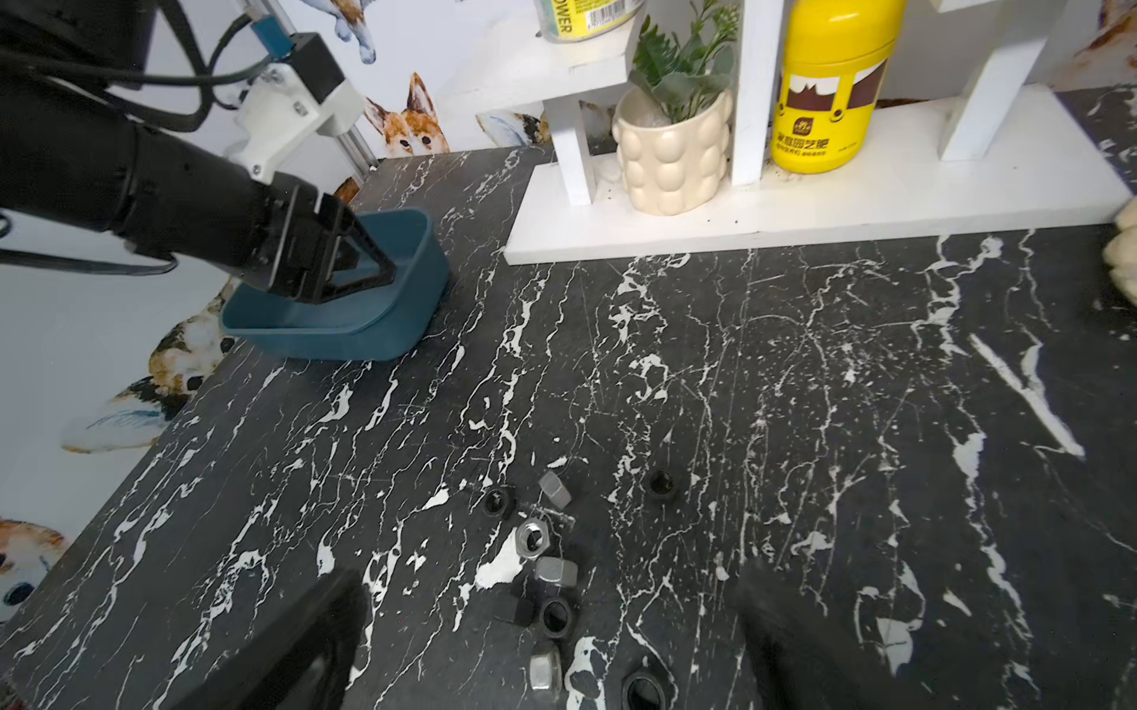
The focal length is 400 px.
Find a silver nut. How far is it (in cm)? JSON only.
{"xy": [554, 570], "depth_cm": 23.8}
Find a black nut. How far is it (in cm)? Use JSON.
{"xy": [554, 617], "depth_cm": 24.5}
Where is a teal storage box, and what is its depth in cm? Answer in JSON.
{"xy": [373, 323], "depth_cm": 36.6}
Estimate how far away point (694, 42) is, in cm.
33.4
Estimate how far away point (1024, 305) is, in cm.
26.4
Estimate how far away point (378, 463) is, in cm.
34.7
